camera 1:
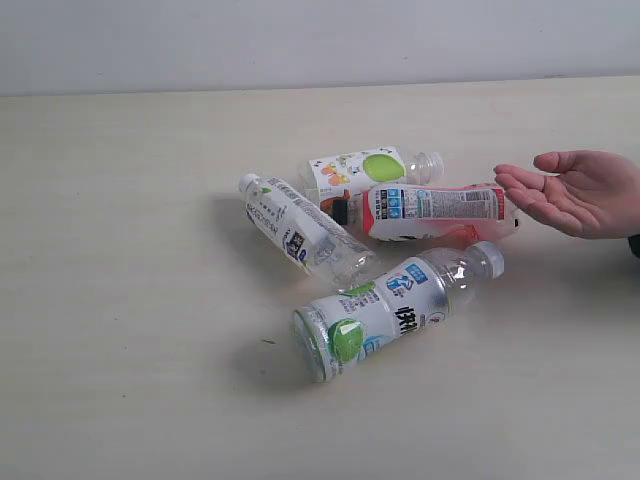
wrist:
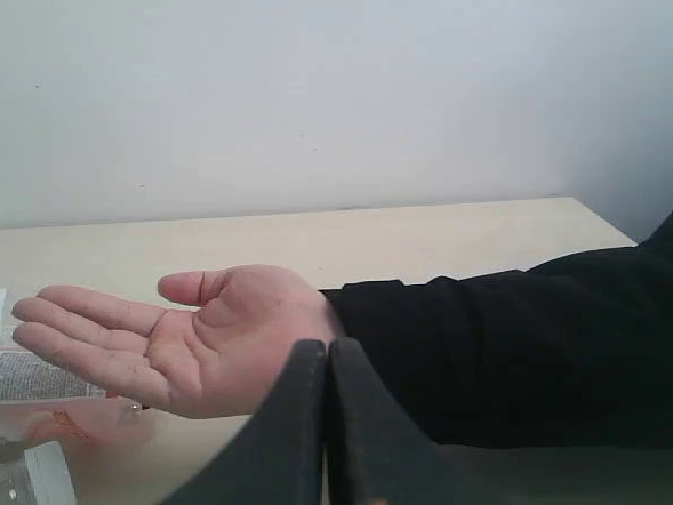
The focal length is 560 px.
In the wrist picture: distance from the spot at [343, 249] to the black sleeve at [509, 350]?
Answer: 34.8 cm
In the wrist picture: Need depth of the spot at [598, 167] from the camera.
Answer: 74.8 cm
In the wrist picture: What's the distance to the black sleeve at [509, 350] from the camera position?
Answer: 27.6 cm
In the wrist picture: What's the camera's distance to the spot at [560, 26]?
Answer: 63.6 cm
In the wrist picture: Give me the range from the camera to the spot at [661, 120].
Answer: 71.9 cm
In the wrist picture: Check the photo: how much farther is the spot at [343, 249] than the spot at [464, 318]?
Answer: 32.5 cm
